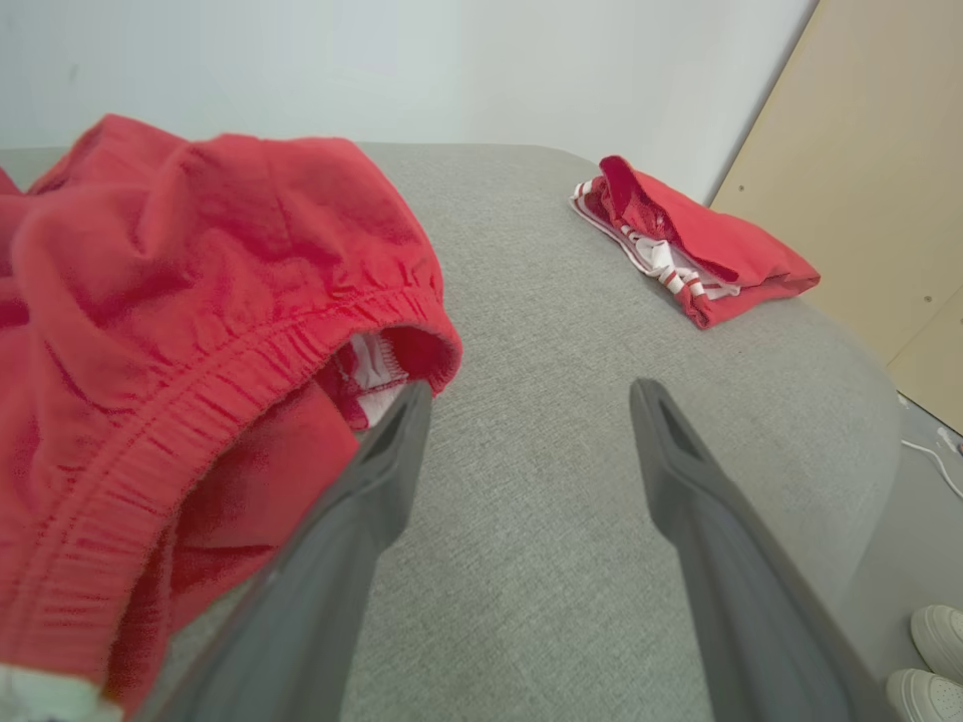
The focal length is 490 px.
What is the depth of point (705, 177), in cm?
121.6
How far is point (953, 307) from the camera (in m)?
1.075
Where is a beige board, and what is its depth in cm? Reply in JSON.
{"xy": [942, 101], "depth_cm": 93.2}
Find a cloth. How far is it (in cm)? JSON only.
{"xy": [719, 262], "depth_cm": 34.5}
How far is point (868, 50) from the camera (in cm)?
96.6
